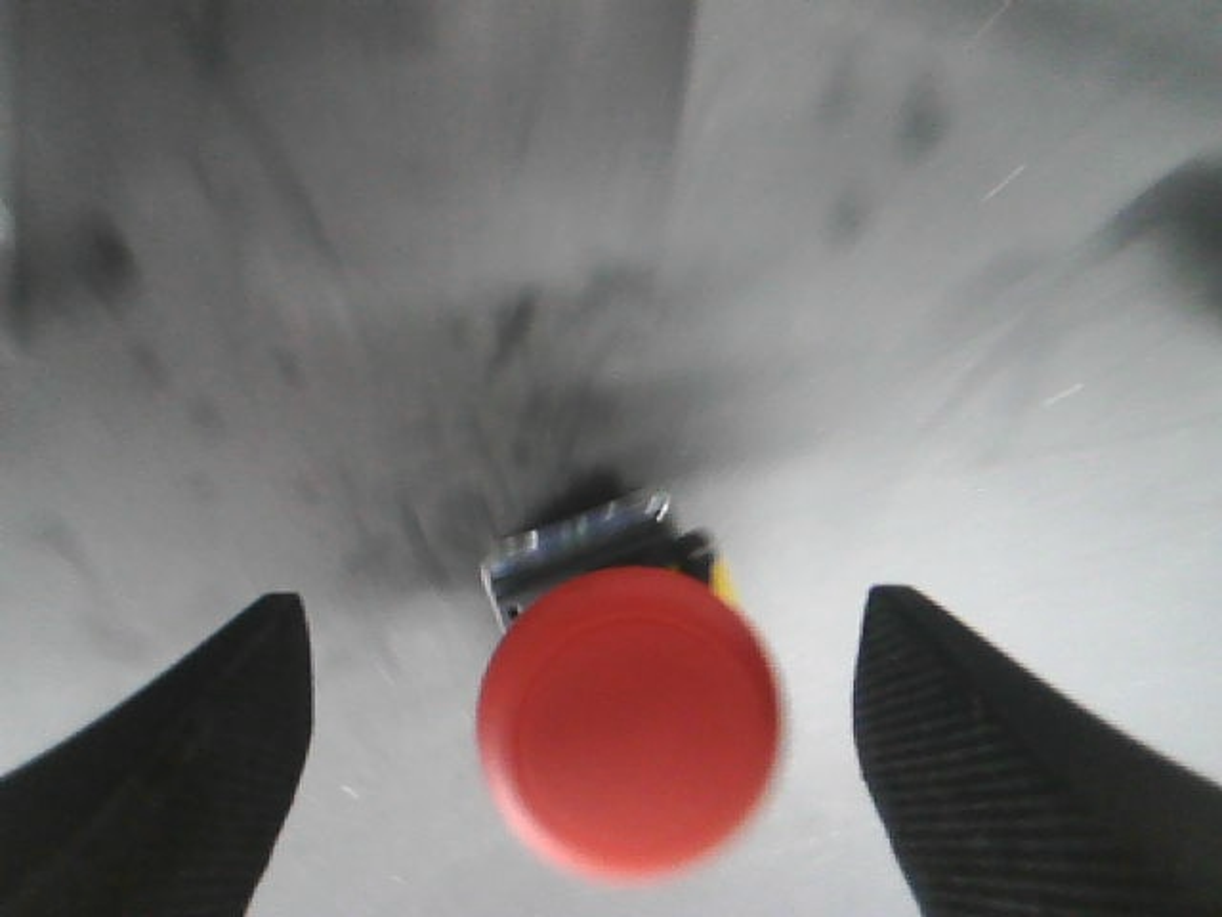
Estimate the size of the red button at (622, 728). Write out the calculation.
True size ≈ 3.7 cm
Opposite edges: (518, 833), (738, 613)
Apparent size = √((738 − 518)² + (833 − 613)²) = 311 px
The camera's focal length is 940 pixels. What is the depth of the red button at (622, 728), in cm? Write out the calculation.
Distance = focal length × true size ÷ apparent size = 940 × 3.7 ÷ 311 = 11.2 cm
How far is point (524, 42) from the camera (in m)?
0.18
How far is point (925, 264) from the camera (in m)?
0.19
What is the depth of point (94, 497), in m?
0.18
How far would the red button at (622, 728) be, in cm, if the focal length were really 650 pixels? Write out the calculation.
Distance = focal length × true size ÷ apparent size = 650 × 3.7 ÷ 311 = 7.7 cm
